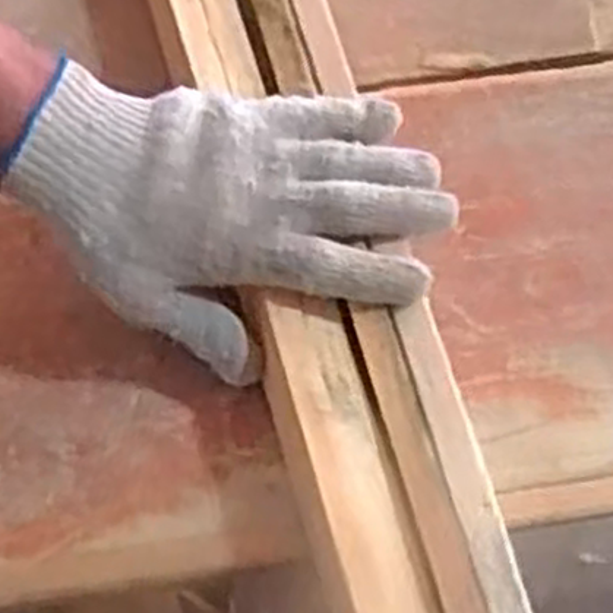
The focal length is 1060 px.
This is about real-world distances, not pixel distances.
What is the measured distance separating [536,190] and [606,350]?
0.098m

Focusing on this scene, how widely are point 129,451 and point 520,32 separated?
0.320 meters

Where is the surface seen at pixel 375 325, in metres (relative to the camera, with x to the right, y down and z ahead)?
(0.032, 0.009, 0.487)

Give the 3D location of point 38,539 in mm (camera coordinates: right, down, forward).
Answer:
(-120, 105, 484)

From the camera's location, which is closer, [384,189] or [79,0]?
[384,189]

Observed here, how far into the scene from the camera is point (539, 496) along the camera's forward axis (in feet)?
1.569

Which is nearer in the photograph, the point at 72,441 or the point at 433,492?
the point at 433,492

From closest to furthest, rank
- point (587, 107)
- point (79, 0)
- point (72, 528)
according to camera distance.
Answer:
point (72, 528)
point (587, 107)
point (79, 0)

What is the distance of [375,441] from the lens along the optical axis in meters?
0.458

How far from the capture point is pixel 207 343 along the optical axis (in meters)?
0.493

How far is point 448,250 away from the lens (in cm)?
54.2

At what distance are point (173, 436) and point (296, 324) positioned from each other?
82 millimetres

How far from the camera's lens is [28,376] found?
0.529 meters

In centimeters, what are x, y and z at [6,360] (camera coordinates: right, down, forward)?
(-14.5, 2.7, 53.5)

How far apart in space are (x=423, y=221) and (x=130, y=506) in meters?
0.190

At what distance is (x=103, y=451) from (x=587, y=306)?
0.246 metres

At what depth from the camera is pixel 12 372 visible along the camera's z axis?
20.95 inches

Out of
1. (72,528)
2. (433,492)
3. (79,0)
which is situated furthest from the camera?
(79,0)

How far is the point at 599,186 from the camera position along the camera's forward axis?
0.557 m

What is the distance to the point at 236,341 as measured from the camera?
0.490 m

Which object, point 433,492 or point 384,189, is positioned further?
point 384,189

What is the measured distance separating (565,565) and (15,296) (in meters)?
0.303

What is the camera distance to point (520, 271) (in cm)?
53.7
